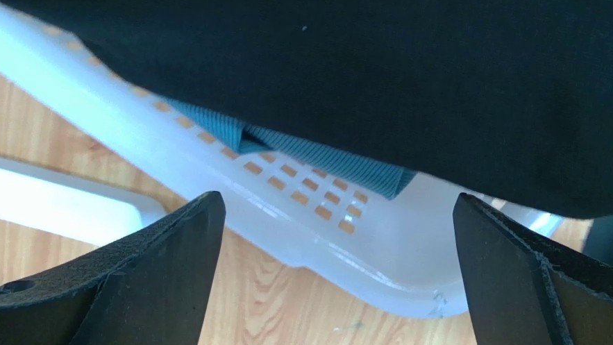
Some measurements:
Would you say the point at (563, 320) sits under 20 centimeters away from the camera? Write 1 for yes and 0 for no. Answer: 1
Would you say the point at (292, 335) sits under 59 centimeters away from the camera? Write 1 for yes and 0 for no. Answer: 1
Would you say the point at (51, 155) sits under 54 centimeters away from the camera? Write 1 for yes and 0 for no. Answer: 1
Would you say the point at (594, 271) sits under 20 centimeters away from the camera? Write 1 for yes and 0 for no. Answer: 1
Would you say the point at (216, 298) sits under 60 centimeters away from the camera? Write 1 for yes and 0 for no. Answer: 1
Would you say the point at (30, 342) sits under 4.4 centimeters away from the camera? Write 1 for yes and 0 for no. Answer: 0
